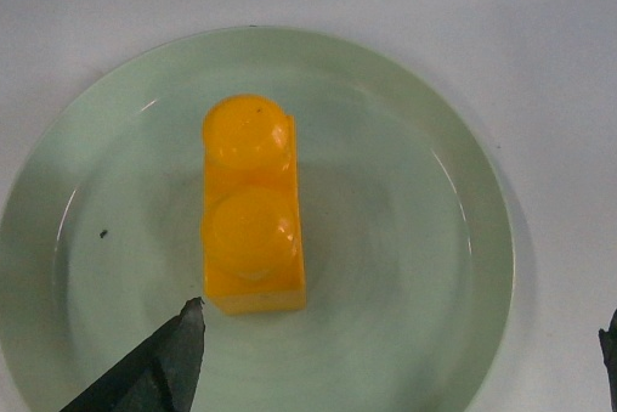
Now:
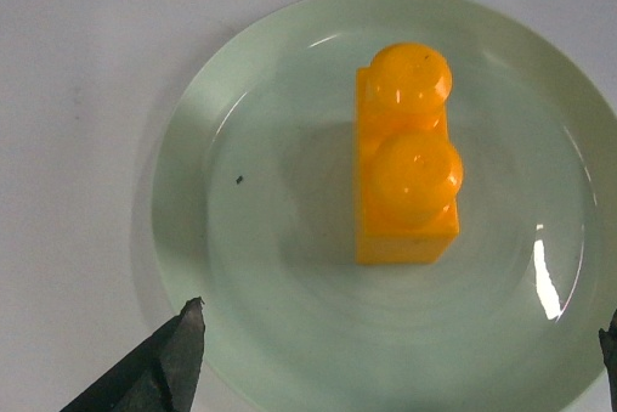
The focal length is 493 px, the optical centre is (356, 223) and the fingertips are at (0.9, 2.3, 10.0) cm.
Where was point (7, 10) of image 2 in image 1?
out of view
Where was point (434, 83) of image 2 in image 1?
[267, 136]
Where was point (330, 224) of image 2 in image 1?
[199, 274]
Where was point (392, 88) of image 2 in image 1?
[225, 143]
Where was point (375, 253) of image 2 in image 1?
[233, 307]
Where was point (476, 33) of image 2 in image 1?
[350, 69]
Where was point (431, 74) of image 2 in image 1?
[264, 128]
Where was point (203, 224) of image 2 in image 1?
[61, 283]
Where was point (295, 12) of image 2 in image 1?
[159, 56]
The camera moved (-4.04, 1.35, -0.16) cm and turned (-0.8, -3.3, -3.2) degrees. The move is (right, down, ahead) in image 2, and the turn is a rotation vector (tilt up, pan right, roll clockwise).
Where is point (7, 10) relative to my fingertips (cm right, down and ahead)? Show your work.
In image 1: out of view, so can't triangulate
Depth by eye ≈ 22.1 cm
Right of the camera ≈ -15.7 cm
Down from the camera ≈ -9.7 cm
Offset = (right, down, depth) − fingertips = (-15.7, -9.7, 22.1) − (0.9, 2.3, 10.0) = (-16.6, -12.0, 12.1) cm
If I closed now, would that point be between the fingertips? no
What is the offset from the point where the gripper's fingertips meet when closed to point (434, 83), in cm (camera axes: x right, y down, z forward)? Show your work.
In image 1: (267, 136)
Lens distortion: small
Corrected for the turn = (267, 136) rotated by (0.8, 3.3, 3.2) degrees = (301, 126)
Shift in x = 301 − 434 = -133 px
Pixels from centre = 301 − 356 = -55 px
Depth = (focal length × move right − pixels from centre × move ahead) / shift = (493 × (-4.04) − (-55) × (-0.16)) / (-133) = (-1991.72 − 8.8) / (-133) = -2000.52 / (-133) = 15.0 cm
Right of the camera = (x − centre x) × depth / focal length = (434 − 356) × 15.0 / 493 = 2.4 cm
Down from the camera = (y − centre y) × depth / focal length = (83 − 223) × 15.0 / 493 = -4.3 cm
Offset = (right, down, depth) − fingertips = (2.4, -4.3, 15.0) − (0.9, 2.3, 10.0) = (1.5, -6.6, 5.0) cm
If I closed now, would that point be between the fingertips? no
